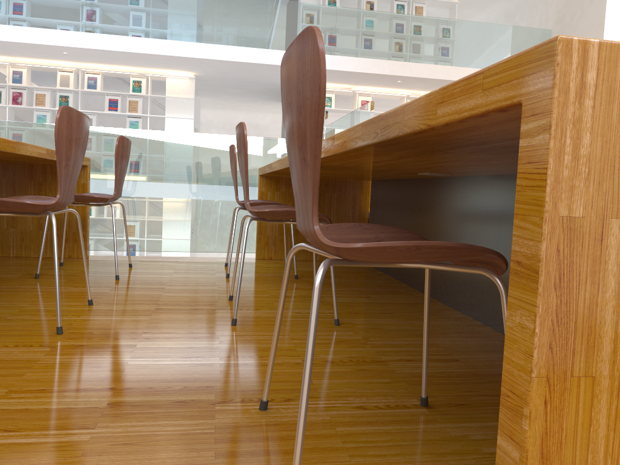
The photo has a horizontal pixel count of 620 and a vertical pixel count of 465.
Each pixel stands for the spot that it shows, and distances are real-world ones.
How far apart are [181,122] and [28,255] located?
621 centimetres

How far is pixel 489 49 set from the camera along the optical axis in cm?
872

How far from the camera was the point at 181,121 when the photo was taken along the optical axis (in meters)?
9.04

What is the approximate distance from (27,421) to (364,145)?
84cm

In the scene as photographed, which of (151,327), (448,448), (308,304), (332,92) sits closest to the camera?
(448,448)

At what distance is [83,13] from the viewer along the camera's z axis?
7.63 metres

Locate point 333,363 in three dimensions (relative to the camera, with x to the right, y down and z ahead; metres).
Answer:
(0.07, 0.36, 1.47)

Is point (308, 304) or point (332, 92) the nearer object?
point (308, 304)

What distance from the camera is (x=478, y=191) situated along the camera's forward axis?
2.08 meters

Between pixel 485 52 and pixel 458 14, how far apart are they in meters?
3.17

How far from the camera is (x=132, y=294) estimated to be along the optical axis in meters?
2.26

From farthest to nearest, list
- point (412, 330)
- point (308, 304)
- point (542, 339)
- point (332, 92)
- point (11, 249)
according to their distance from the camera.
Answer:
point (332, 92), point (11, 249), point (308, 304), point (412, 330), point (542, 339)

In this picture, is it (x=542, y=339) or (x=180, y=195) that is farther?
(x=180, y=195)

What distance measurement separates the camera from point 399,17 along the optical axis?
27.6 ft

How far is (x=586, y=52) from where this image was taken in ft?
1.49

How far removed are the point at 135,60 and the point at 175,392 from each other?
794 centimetres

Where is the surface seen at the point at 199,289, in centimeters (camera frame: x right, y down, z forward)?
(-50, 26, 243)

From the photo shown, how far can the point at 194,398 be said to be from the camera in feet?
3.88

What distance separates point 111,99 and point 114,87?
7.44 feet

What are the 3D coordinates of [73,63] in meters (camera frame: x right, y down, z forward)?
(-3.78, -2.71, 8.59)

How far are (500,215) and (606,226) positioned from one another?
1505mm

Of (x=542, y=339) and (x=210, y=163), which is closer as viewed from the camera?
(x=542, y=339)

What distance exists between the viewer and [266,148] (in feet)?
11.8
